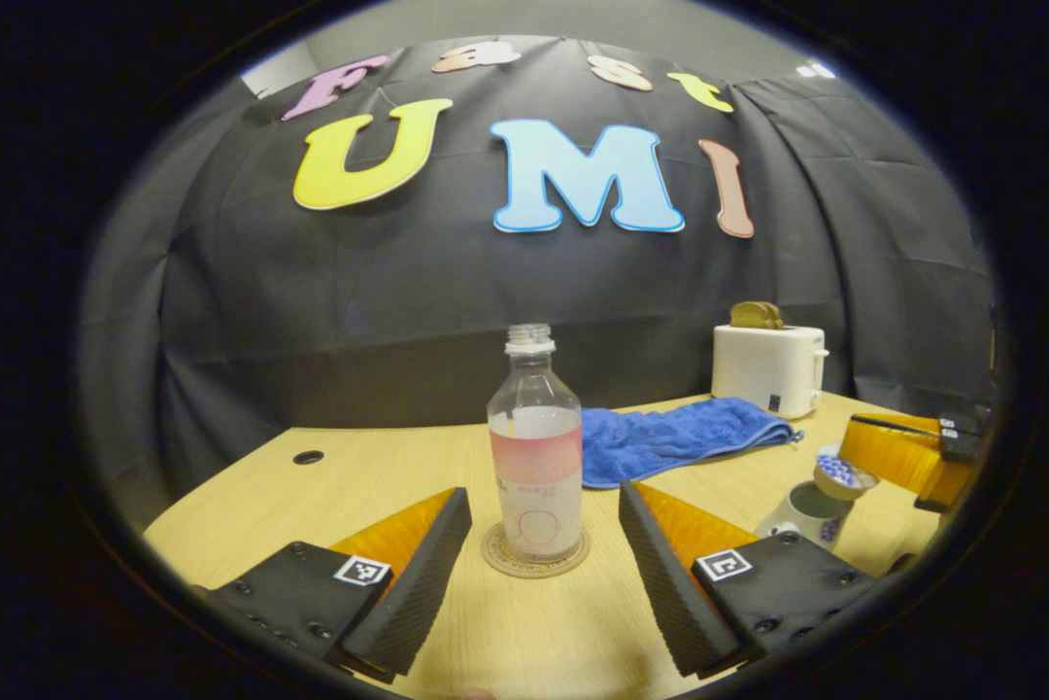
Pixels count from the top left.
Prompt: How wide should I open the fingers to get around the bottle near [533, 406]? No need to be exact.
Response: ~57 mm

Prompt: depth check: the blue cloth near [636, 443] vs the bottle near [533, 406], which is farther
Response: The blue cloth

